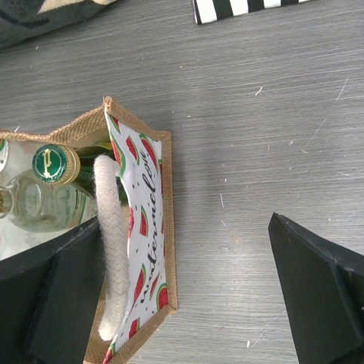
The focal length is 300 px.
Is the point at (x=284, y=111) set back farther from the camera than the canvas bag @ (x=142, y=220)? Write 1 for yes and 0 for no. 1
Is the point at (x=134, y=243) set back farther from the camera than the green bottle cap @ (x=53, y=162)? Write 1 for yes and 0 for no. 1
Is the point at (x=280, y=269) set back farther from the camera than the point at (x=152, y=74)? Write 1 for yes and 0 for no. 0
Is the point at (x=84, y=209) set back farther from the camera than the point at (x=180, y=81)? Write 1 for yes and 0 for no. 0
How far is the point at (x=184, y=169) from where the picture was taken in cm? 36.9 cm
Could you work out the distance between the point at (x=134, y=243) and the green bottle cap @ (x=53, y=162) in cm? 8.4 cm
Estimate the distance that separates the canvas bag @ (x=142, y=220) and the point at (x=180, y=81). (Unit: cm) 20.2 cm
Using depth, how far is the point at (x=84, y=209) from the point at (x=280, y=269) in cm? 23.3 cm
